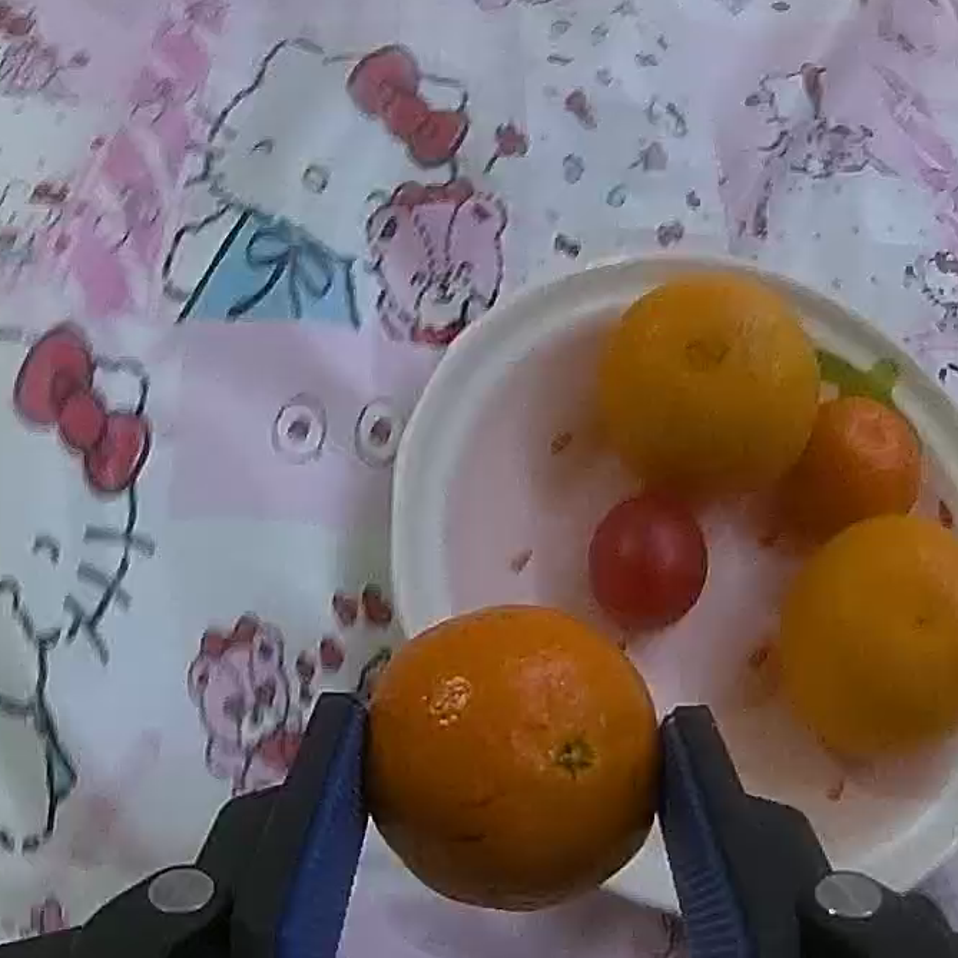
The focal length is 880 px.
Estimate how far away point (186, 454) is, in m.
0.22
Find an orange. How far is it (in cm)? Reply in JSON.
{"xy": [513, 753], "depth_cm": 10.4}
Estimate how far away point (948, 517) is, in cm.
26.3
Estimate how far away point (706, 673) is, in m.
0.24
